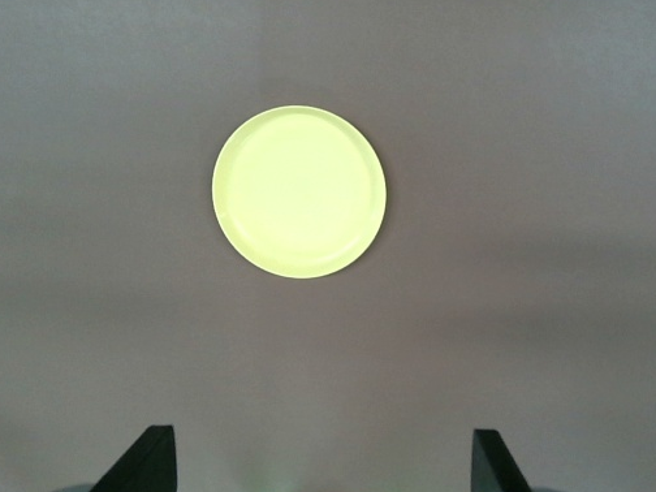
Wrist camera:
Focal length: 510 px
If you stretched a string from point <346, 180> straight to point <177, 109>, how long would it be? I need it in meters. Answer in JSON.
Answer: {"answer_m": 0.193}
What's the distance to point <437, 113> from the camera position? I need it in meters. Answer in JSON.
Answer: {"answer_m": 0.523}
What's the depth of point <346, 180> in this frame? I need it in meters. Answer in JSON.
Answer: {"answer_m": 0.547}
Point <263, 435> from point <156, 24>, distance? I need it in meters. Answer in JSON.
Answer: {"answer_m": 0.491}
Give an estimate of the distance between point <396, 391> and point <437, 113>. I need it in meters. Answer in JSON.
Answer: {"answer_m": 0.332}
